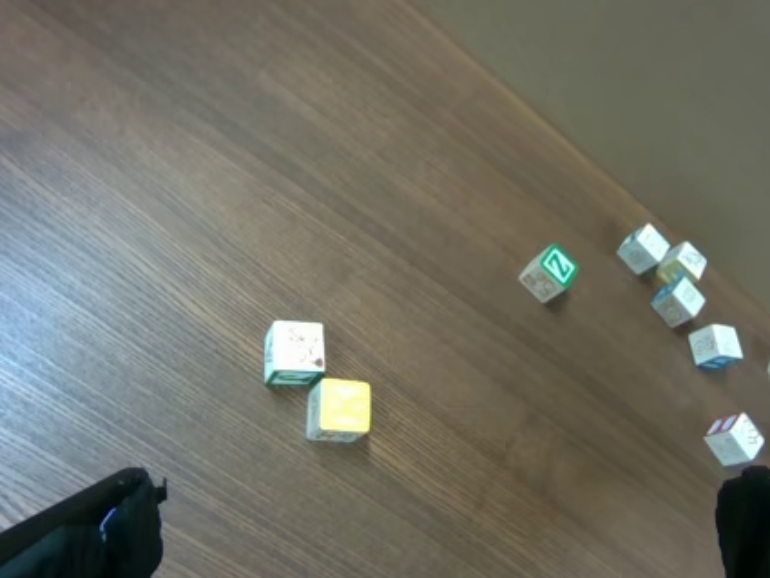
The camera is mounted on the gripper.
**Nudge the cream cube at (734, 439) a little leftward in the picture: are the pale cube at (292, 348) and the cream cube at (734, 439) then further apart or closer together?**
closer together

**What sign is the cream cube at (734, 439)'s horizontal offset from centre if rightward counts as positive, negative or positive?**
positive

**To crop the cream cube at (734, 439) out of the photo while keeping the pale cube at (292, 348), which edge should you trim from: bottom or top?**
bottom

